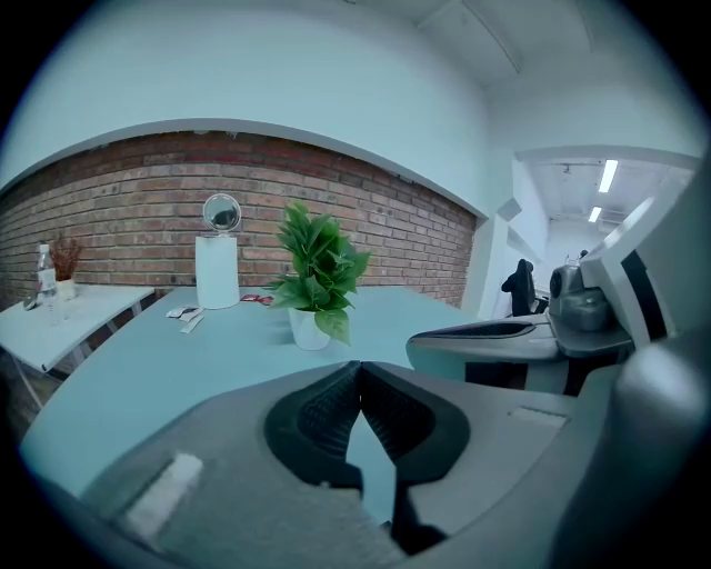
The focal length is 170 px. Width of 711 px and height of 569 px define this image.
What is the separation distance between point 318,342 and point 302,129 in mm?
746

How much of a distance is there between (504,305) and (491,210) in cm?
197.0

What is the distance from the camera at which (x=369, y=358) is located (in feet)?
1.069

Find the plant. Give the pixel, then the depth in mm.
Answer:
[320, 272], 276 mm

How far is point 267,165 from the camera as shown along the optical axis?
0.580 metres

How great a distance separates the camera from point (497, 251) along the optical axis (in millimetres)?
1310

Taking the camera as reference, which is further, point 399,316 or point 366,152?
point 366,152

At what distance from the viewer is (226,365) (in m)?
0.232

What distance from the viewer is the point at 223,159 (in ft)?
1.609

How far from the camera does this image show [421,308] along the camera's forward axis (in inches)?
26.31

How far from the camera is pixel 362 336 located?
1.352 feet

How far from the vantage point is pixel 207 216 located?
1.402ft

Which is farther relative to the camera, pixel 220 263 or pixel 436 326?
pixel 436 326

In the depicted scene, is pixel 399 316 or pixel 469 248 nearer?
pixel 399 316

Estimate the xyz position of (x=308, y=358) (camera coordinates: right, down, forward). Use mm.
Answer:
(-94, 149, 302)

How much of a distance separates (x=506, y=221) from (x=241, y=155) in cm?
215.0

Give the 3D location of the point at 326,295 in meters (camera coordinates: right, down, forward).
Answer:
(-0.053, 0.023, 0.288)

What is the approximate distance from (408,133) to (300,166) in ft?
1.944
